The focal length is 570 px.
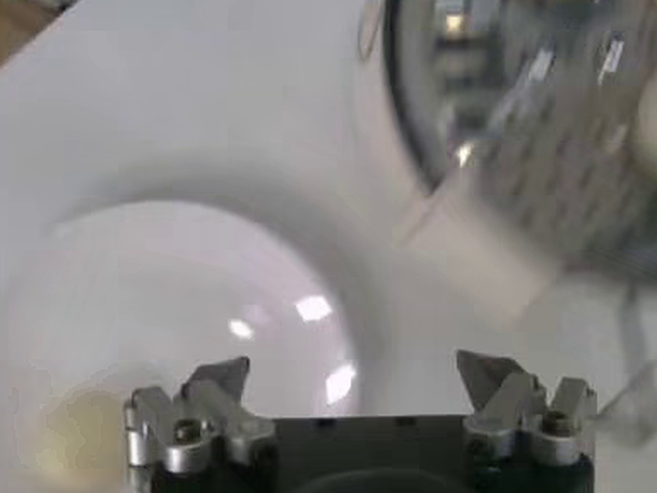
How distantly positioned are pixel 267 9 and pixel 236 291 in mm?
238

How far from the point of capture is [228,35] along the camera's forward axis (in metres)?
0.47

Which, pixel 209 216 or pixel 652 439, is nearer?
pixel 209 216

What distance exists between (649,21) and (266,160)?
300mm

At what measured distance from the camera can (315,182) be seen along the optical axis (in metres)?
0.49

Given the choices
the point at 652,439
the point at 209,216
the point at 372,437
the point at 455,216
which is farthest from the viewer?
the point at 652,439

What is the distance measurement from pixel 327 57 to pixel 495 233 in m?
0.25

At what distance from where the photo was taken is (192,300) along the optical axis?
0.48 metres

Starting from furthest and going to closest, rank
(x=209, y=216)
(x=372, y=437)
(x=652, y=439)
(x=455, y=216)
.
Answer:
(x=652, y=439) > (x=209, y=216) > (x=455, y=216) > (x=372, y=437)

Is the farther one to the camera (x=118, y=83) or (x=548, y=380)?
(x=548, y=380)

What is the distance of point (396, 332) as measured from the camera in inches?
20.39

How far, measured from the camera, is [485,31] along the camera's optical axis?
1.134 feet

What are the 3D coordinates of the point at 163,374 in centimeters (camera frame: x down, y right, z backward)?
(10.8, -14.0, -48.7)

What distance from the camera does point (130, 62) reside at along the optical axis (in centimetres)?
46.1

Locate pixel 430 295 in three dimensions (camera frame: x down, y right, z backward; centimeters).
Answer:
(4.5, 9.3, -51.9)

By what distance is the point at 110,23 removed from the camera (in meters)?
0.46

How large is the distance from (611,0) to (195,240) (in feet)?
1.14

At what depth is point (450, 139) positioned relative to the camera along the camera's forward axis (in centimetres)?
35.0

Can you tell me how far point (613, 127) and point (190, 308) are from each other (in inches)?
13.82

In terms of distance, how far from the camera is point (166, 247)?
1.540 feet

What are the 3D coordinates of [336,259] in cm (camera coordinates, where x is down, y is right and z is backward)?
(1.1, 0.7, -50.4)

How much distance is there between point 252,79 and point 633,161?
0.983ft

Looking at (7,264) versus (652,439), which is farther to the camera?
(652,439)
